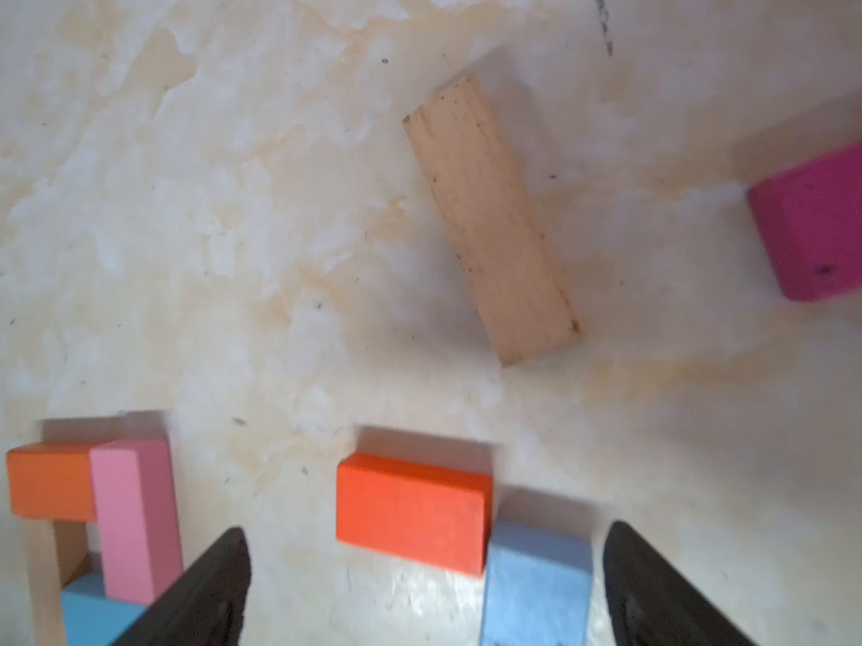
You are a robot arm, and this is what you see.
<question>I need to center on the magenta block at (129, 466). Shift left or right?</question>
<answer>left</answer>
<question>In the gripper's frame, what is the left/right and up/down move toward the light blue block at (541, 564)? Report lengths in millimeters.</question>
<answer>right 33 millimeters, down 20 millimeters</answer>
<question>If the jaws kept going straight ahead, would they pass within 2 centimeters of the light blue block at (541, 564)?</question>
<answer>nope</answer>
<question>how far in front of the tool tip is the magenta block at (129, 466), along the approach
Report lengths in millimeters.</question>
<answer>63 millimeters</answer>
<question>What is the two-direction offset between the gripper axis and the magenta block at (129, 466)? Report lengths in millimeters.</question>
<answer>left 117 millimeters, down 38 millimeters</answer>
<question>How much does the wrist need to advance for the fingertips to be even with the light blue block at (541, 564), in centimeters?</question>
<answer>1.3 centimeters</answer>
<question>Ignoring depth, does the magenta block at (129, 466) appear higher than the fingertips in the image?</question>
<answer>yep</answer>
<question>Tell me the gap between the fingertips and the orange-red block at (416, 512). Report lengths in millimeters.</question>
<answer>35 millimeters</answer>
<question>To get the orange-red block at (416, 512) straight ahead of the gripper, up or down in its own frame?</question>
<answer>down</answer>
